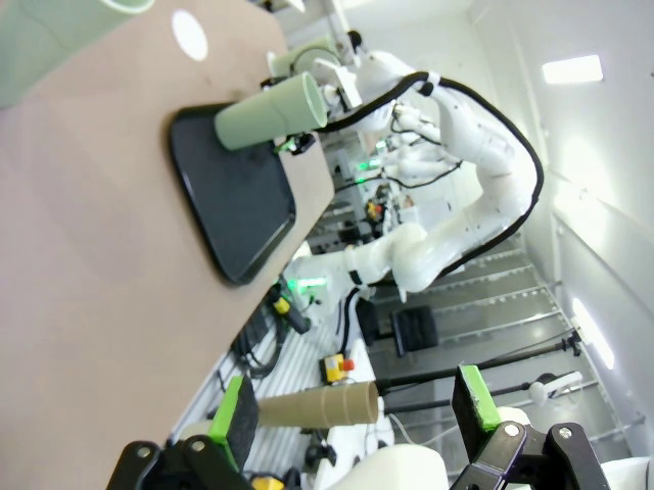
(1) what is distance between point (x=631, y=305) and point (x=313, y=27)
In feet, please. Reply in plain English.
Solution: approx 14.0 ft
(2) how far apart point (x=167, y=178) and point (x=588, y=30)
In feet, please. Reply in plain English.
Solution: It's about 11.5 ft.
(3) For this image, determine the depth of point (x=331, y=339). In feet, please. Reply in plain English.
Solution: Close to 4.1 ft.
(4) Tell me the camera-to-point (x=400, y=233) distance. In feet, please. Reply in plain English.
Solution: 3.3 ft.
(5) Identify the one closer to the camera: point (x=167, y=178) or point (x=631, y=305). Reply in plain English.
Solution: Point (x=167, y=178).
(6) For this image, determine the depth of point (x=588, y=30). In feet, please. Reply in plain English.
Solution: It's 7.2 ft away.
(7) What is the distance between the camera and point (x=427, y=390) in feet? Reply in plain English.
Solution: 12.0 ft or so.
